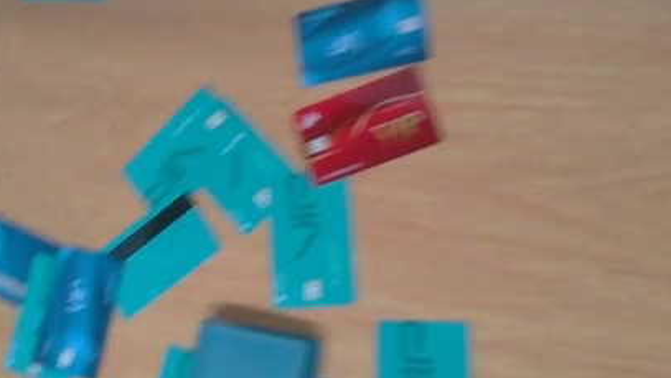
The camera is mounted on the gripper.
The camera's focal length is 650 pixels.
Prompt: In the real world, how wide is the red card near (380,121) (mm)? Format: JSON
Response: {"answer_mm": 51}

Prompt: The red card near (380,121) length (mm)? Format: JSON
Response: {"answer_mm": 83}

